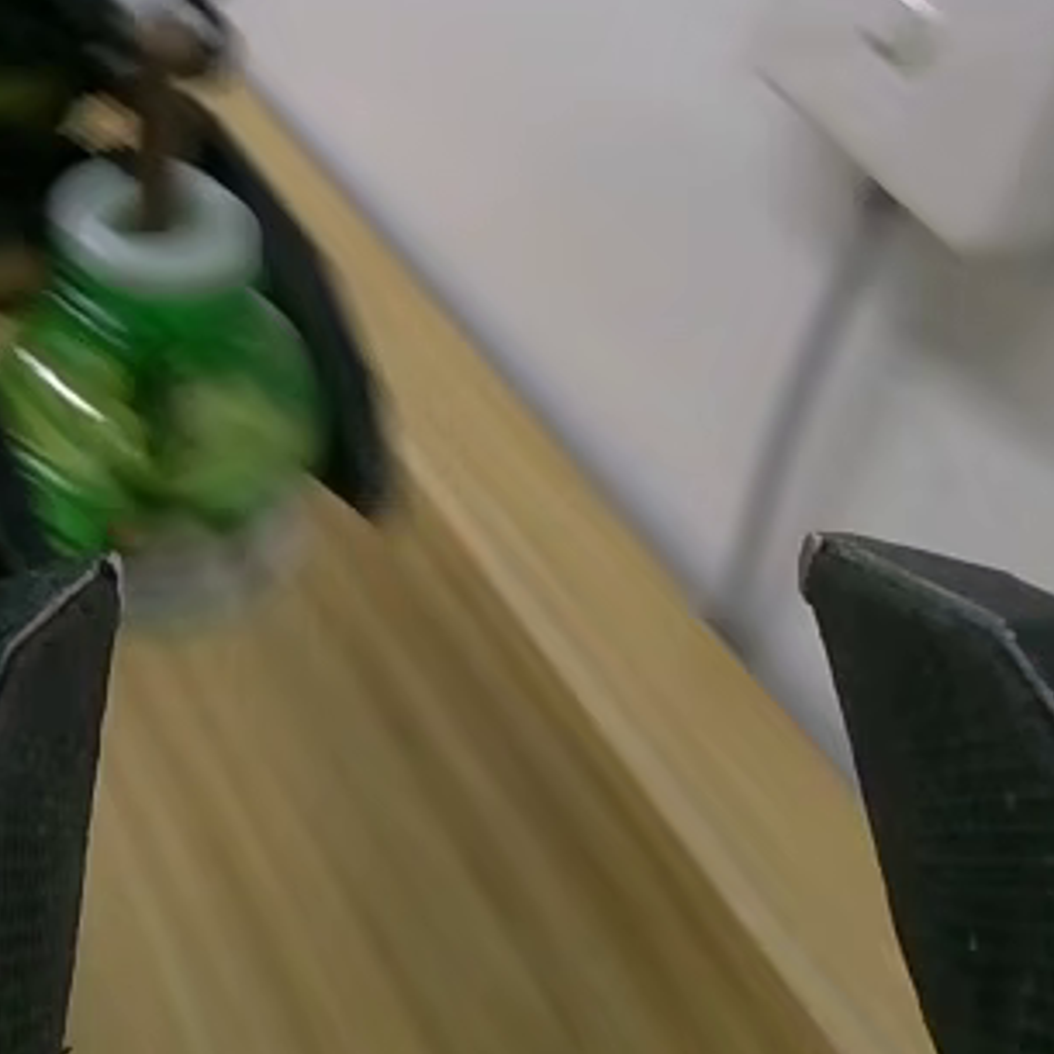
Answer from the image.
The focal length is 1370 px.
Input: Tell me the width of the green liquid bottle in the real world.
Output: 4 cm
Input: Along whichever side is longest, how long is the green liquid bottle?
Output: 6 cm
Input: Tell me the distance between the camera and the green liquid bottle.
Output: 16 cm
